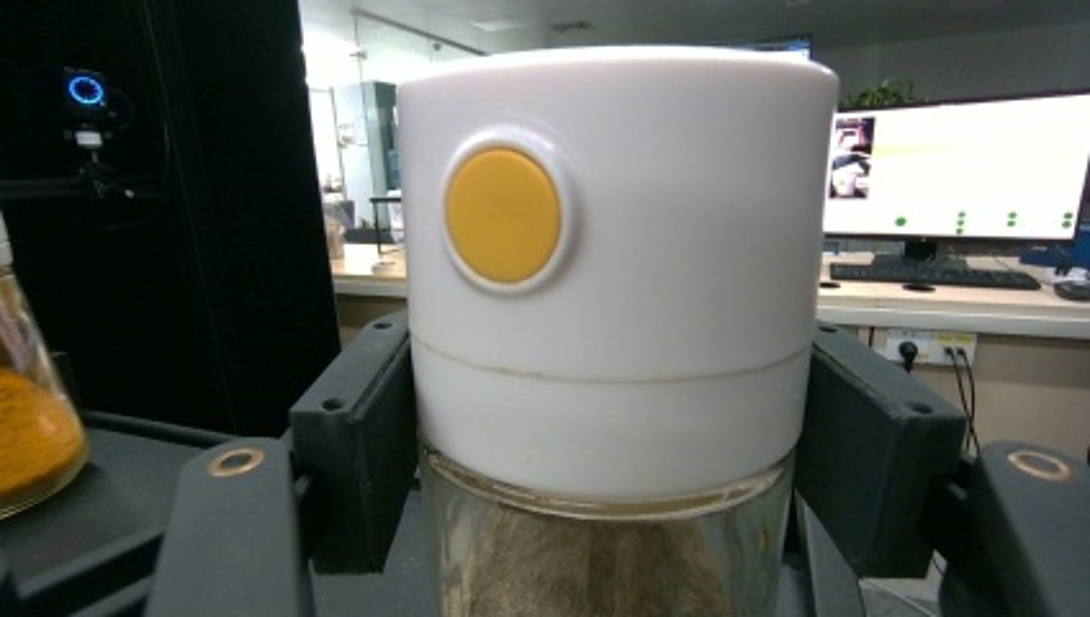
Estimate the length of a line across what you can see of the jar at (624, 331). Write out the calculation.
Actual span: about 5.4 cm
Opposite edges: (410, 331), (813, 331)
Span in the image = 813 - 410 = 403 px
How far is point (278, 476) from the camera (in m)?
0.065
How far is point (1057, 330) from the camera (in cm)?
110.5
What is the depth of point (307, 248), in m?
1.222
